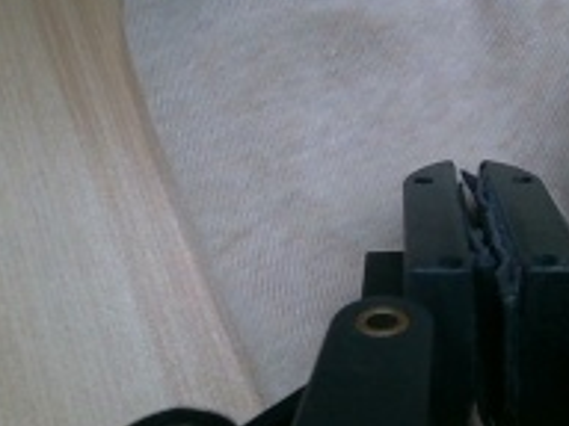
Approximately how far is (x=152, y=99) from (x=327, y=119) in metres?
0.04

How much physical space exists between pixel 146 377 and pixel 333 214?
0.138ft

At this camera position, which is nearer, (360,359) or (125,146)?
(360,359)

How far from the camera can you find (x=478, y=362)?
0.07m

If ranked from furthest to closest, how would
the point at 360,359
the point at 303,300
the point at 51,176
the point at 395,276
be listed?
the point at 51,176 > the point at 303,300 > the point at 395,276 > the point at 360,359

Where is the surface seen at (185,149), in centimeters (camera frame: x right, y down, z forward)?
(-1.9, -1.3, 13.1)

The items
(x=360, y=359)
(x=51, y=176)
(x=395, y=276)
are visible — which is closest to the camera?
(x=360, y=359)

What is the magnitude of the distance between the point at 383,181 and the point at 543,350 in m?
0.05

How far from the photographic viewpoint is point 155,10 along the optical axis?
144 mm

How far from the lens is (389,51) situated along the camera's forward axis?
118mm

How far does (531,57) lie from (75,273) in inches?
3.63

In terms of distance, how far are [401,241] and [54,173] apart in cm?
7.1

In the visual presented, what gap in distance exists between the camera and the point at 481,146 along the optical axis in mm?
108

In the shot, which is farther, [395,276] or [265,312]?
[265,312]

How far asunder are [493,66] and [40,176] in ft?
0.29

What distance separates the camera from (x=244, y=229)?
0.12 m

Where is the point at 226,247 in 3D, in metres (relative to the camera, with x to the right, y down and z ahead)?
(-0.010, 0.006, 0.123)

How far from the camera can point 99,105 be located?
0.14 m

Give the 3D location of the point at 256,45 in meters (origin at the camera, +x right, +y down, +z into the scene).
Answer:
(-0.005, -0.035, 0.134)

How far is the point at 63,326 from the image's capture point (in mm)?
125

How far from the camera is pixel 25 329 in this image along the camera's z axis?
126 mm

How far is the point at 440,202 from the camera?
0.266ft

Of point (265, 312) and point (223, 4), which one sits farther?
point (223, 4)
